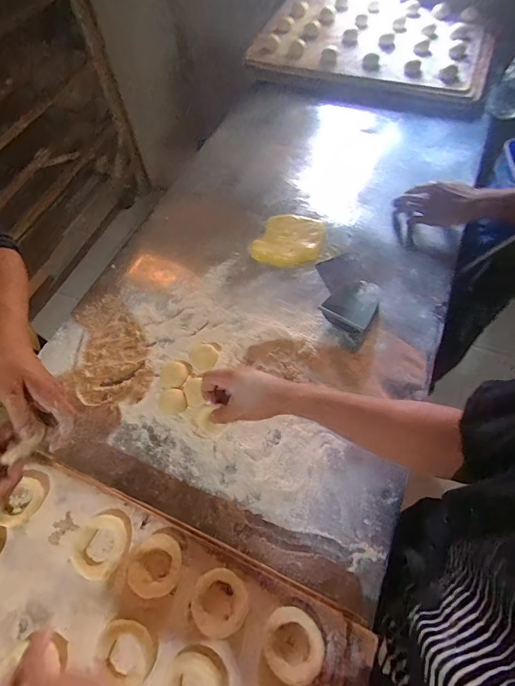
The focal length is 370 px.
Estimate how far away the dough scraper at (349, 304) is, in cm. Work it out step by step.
Opposite edges: (319, 307), (378, 307)
Actual size ≈ 10.4 cm
Size in pixels = 378 - 319 = 59 px
Distance = focal length · actual size / size in pixels = 370 · 10.4 / 59 = 65.2 cm
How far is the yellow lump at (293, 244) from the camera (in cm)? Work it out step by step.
Opposite edges: (252, 242), (325, 242)
Actual size ≈ 14.8 cm
Size in pixels = 325 - 252 = 73 px
Distance = focal length · actual size / size in pixels = 370 · 14.8 / 73 = 75.0 cm
